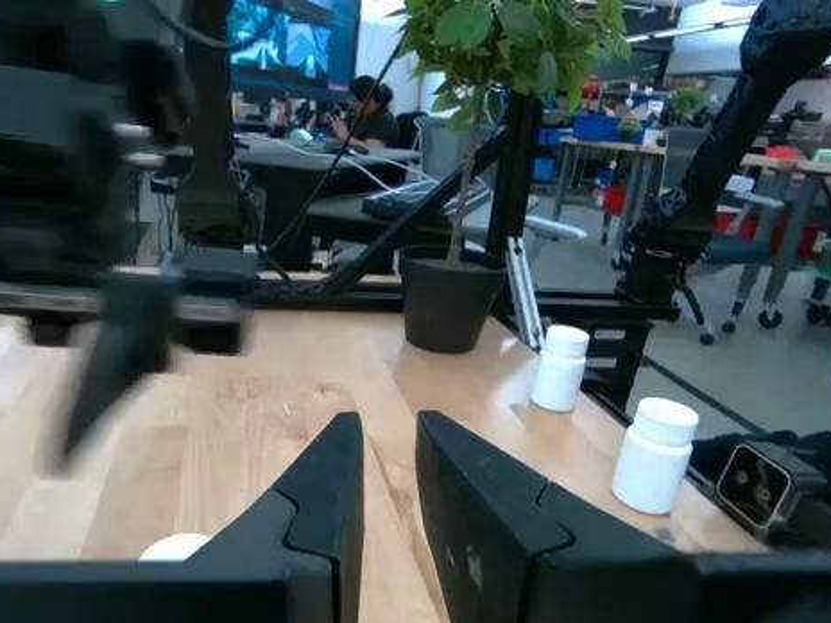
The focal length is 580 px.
### Relative to the gripper, how far over to the left or right is the white cap at x=667, y=421 (cm)? A rough figure will do. Format: JSON Count right as positive.
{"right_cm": 21}

### The bottle at x=654, y=457: nearer than 70cm to the end effector's fingertips? Format: JSON
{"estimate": true}

### Distance from the jaw tips to the white cap at x=667, y=421 along the approach axis (cm)? A rough figure will do. Format: JSON
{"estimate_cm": 24}

